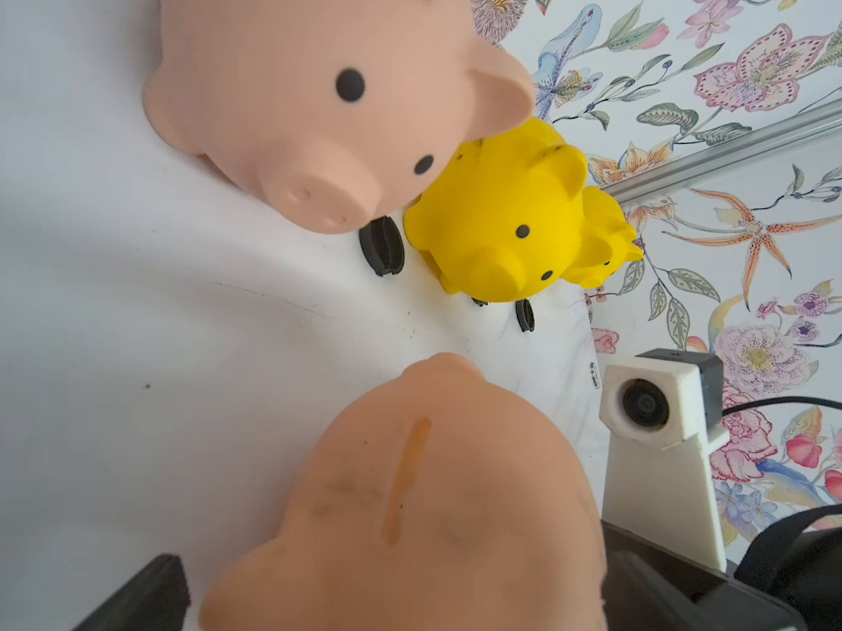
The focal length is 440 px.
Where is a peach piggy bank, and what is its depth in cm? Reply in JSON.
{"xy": [330, 75], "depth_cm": 10.8}
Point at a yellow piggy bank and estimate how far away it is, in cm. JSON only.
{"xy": [509, 227], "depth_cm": 23.8}
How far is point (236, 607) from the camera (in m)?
0.10
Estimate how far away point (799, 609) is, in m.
0.18
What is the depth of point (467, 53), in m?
0.13
